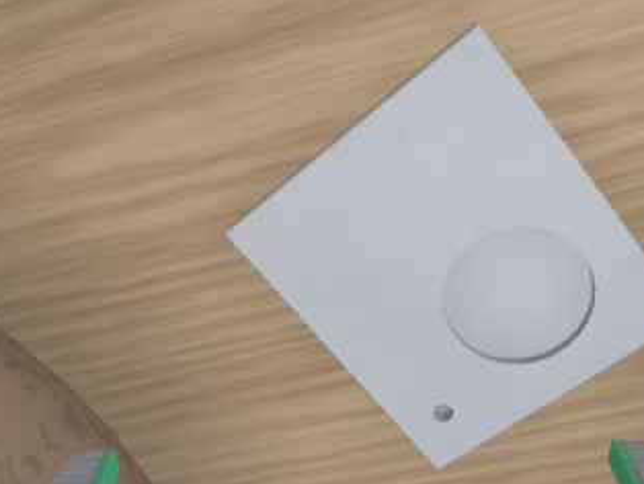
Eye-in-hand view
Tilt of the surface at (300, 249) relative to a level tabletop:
0°
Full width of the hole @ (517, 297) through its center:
0.04 metres
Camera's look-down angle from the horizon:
70°
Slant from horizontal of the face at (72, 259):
0°
